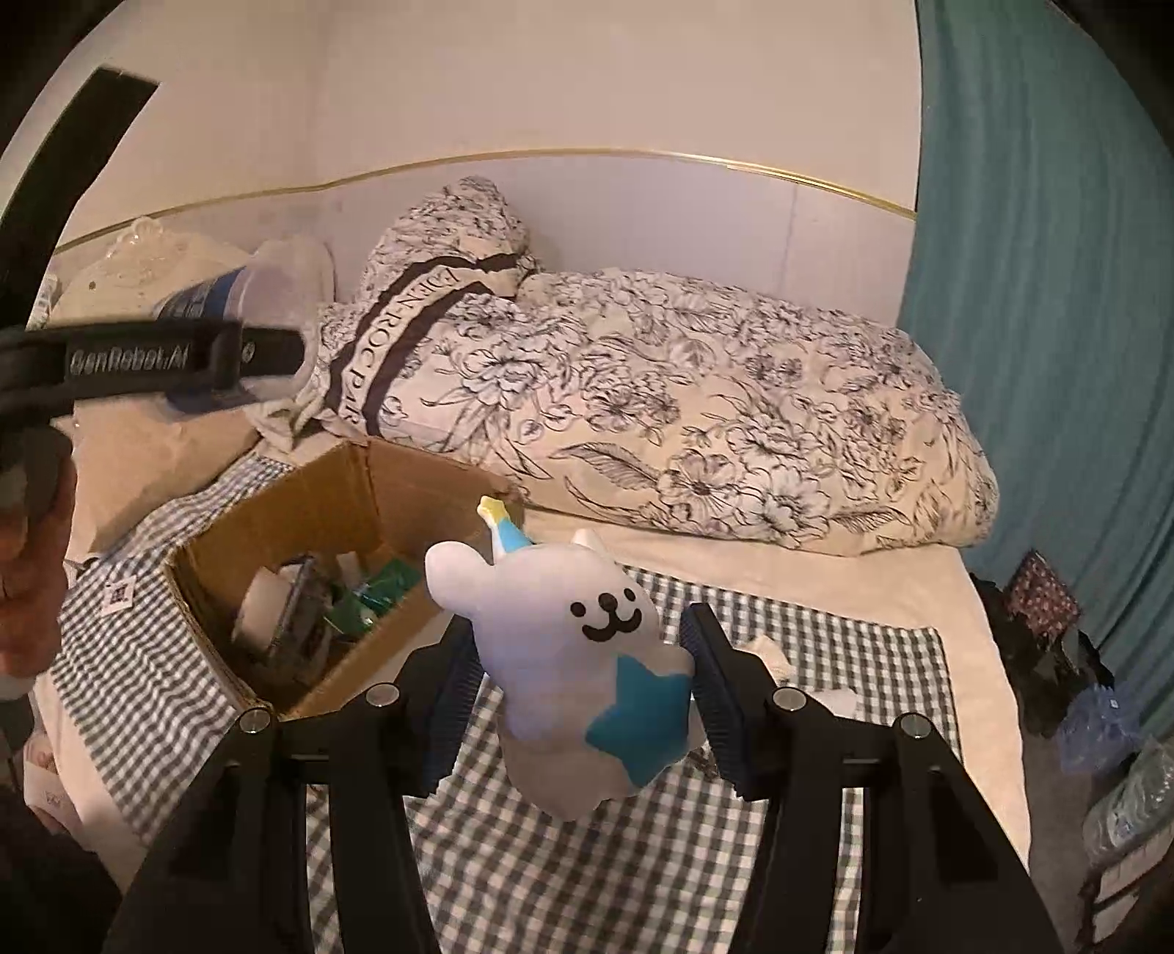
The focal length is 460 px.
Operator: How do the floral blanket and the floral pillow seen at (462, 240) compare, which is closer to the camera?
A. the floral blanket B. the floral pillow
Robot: A. the floral blanket
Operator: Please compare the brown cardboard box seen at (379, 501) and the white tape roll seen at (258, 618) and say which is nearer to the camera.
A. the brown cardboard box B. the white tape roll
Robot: B. the white tape roll
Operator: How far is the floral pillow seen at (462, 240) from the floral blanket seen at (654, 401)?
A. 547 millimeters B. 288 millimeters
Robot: A. 547 millimeters
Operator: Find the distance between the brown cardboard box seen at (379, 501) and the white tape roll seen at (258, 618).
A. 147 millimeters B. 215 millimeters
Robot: B. 215 millimeters
